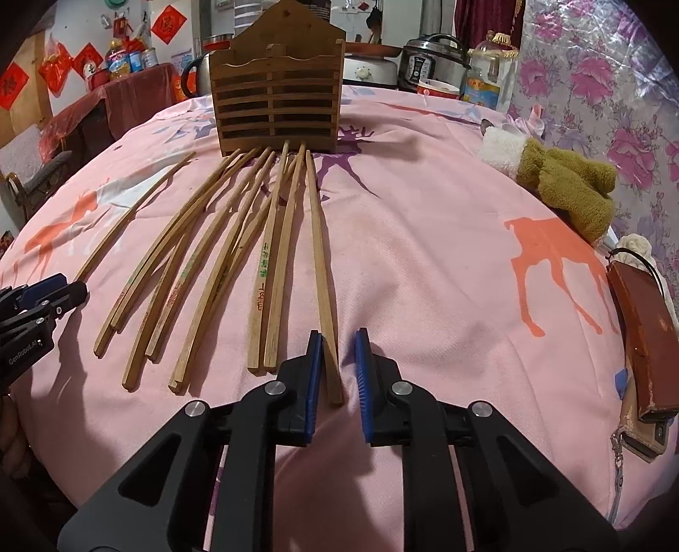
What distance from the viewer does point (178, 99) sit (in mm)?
1455

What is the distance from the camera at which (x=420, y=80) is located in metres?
0.556

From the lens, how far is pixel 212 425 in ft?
0.208

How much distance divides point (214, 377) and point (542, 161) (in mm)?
353

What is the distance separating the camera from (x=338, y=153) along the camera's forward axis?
269mm

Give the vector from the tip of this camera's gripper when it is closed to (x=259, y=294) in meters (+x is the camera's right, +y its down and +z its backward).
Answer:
(-0.046, -0.024, -0.012)

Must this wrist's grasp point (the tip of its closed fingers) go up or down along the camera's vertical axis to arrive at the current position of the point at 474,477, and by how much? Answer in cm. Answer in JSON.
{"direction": "down", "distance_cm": 1.9}

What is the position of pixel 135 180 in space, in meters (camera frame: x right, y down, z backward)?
(-0.255, -0.114, -0.236)

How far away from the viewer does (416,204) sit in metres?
0.204

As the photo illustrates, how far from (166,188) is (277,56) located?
0.589 ft

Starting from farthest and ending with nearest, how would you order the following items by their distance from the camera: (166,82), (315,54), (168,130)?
(166,82), (168,130), (315,54)

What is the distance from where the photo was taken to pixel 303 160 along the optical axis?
0.806 feet

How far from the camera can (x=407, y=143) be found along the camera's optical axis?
0.294m

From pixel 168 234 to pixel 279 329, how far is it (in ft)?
0.403

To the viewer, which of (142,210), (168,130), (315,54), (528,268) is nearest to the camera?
(528,268)

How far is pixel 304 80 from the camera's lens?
21.3cm

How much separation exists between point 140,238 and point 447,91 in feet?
2.396

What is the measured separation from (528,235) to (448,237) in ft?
0.299

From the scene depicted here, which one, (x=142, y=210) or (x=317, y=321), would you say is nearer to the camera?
(x=317, y=321)

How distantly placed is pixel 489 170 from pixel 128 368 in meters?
0.358

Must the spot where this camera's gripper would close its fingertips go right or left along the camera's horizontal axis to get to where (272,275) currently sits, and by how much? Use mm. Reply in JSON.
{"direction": "left", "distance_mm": 41}

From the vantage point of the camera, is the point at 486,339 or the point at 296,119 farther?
the point at 296,119

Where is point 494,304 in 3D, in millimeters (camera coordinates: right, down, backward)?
(96, 20, -141)

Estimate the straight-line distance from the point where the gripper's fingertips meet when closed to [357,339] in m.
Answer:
0.016

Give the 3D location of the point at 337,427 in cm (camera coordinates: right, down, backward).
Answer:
(-0.1, 6.5, -9.6)

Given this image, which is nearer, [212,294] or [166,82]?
[212,294]

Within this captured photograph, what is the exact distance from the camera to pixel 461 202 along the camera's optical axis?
0.697ft
